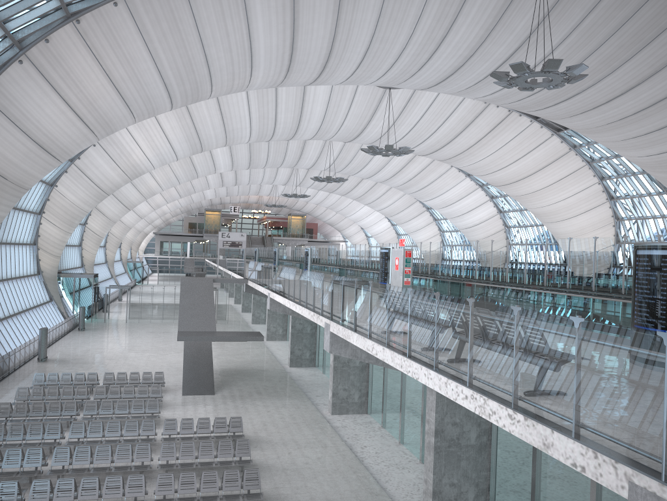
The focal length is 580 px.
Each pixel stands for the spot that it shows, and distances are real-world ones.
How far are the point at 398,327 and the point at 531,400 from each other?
3677mm

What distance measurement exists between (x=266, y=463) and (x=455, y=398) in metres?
12.2

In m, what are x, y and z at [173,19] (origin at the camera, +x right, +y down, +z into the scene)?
(-6.64, -9.59, 24.00)

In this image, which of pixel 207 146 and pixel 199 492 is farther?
pixel 207 146

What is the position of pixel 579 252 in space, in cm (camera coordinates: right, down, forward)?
(617, 6, 1448)

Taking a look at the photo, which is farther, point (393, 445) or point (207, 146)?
point (207, 146)

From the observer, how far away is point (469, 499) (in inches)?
567

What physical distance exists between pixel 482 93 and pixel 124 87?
69.6 ft

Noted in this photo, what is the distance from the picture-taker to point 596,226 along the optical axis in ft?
176

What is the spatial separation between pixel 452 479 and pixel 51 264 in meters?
39.2

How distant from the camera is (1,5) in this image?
18.7 m

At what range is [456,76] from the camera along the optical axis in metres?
33.0

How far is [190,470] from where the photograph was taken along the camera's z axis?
1706 cm

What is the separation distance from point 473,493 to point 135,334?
3391cm

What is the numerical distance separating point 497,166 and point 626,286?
135ft

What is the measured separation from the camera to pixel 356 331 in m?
11.4

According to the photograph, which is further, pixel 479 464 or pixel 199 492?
pixel 199 492

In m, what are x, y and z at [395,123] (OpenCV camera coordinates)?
(5.11, -10.51, 47.91)

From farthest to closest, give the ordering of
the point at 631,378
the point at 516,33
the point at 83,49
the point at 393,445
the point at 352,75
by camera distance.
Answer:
the point at 352,75, the point at 516,33, the point at 83,49, the point at 393,445, the point at 631,378

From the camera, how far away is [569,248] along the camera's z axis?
14.8 meters

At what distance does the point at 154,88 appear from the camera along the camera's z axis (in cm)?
2716

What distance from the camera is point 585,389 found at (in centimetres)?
489

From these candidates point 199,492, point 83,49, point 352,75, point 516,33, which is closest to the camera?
point 199,492
